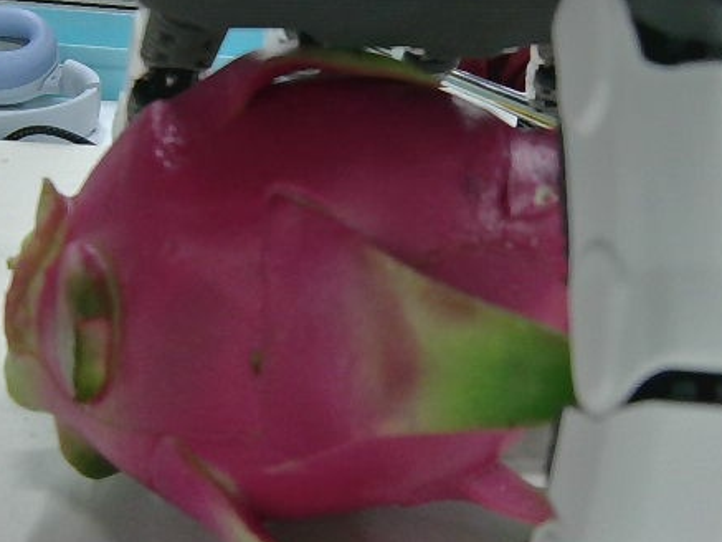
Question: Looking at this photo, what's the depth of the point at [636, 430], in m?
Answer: That's 0.077m.

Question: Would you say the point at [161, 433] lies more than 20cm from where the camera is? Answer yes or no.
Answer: No.

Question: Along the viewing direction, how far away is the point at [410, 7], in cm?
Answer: The depth is 10.0cm.

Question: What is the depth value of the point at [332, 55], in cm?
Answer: 12.8cm from the camera.

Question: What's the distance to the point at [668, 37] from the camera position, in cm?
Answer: Somewhere near 7.4cm.

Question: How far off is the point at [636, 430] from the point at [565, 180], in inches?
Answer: I get 1.0in.

